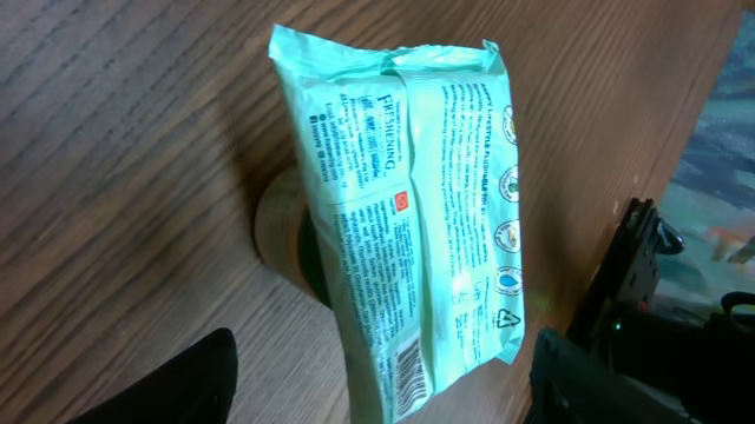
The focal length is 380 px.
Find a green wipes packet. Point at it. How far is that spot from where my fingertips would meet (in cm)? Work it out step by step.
Where the fingertips would meet: pixel (374, 348), depth ≈ 9.5 cm
Green wipes packet: pixel (402, 116), depth ≈ 10.4 cm
Ahead = object depth - fingertip depth = 10.4 - 9.5 = 0.9 cm
Right of the fingertips ≈ 0.7 cm
Down from the fingertips ≈ -6.0 cm
Distance = √(ahead² + right² + down²) = √(0.9² + 0.7² + (-6.0)²) = 6.1 cm
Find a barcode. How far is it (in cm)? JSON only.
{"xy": [409, 375], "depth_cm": 12.2}
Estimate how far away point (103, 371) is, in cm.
16.1
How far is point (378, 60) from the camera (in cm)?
10.4
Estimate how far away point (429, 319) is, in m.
0.124
